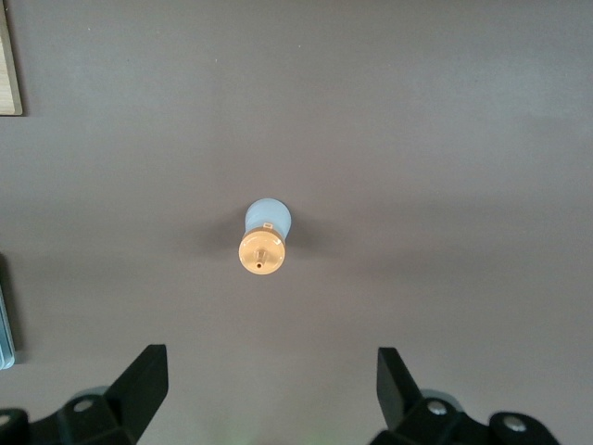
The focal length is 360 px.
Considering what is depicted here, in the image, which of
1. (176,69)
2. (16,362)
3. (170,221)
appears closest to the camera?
(176,69)

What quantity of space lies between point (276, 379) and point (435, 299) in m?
0.312

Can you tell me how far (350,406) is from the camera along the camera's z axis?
657mm

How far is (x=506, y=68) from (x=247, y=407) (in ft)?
2.297

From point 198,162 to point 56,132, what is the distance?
209 mm

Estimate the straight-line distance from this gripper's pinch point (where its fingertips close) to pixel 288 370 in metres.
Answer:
0.510

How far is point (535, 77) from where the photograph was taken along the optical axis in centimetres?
52.2

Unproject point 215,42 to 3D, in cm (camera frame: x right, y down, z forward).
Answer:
(-11.6, -25.4, 49.7)

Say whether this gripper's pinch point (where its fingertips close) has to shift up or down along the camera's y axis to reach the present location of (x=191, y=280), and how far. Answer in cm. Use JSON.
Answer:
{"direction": "down", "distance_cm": 3.2}

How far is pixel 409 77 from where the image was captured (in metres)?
0.517

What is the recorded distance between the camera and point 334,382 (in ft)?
2.109

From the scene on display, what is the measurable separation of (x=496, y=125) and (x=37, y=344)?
2.711 ft

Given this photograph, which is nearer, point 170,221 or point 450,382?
point 170,221

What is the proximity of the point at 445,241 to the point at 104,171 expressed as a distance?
1.786ft

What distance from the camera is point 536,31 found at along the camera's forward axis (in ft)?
1.660

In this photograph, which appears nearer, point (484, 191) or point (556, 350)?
point (484, 191)

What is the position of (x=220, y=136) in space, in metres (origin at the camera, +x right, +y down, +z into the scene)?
(-0.115, -0.129, 0.529)

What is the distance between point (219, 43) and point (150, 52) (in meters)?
0.097

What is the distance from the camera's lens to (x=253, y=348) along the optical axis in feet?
2.034

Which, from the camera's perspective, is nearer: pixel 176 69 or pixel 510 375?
pixel 176 69

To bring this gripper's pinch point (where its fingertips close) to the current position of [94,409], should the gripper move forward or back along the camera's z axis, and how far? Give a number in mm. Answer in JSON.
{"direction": "back", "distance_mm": 54}

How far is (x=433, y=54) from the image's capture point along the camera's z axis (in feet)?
1.672

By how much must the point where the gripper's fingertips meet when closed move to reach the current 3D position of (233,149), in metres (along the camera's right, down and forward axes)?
(-0.086, -0.171, 0.371)

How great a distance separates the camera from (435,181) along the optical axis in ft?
1.826

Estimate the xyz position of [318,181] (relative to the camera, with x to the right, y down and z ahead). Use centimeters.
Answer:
(3.0, -6.6, 55.1)

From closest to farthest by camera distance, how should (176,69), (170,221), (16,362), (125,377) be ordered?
(125,377)
(176,69)
(170,221)
(16,362)

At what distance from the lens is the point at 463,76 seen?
51.9 centimetres
